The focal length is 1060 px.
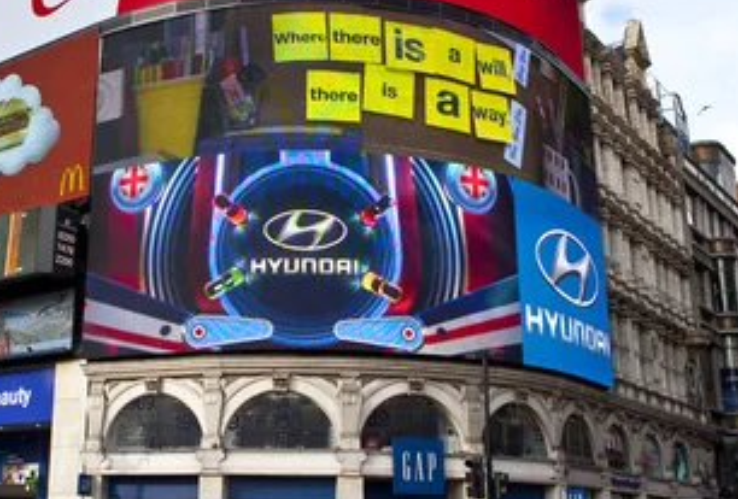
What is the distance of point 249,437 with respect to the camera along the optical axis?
95.2 feet

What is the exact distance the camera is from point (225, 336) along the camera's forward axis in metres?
29.0

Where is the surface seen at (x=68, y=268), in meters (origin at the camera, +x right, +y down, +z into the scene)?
(-9.13, 0.59, 31.44)

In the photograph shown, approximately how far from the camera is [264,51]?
31818 millimetres

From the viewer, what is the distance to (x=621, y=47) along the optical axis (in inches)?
2125

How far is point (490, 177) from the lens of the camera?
32800 millimetres

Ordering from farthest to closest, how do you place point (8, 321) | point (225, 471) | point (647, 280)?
point (647, 280) > point (8, 321) > point (225, 471)

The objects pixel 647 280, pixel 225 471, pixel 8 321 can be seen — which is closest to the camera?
pixel 225 471

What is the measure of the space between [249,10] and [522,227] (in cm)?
1071

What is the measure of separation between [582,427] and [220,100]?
52.2 feet

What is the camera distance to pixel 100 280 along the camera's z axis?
100ft

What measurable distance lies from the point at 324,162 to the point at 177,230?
184 inches

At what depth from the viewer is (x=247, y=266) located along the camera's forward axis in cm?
2940

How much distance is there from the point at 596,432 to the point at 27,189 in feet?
67.2

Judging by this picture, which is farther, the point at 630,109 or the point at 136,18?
the point at 630,109

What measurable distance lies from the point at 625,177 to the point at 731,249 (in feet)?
38.0

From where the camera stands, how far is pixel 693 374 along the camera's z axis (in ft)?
161

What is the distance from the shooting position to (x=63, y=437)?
3093 centimetres

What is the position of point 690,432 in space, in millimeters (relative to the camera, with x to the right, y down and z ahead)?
(13440, 7696, 46066)

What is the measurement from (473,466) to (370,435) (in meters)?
6.01

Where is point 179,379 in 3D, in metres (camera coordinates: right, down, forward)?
(-5.33, 3.67, 29.40)

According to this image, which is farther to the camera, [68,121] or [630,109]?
[630,109]

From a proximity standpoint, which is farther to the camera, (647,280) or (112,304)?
(647,280)
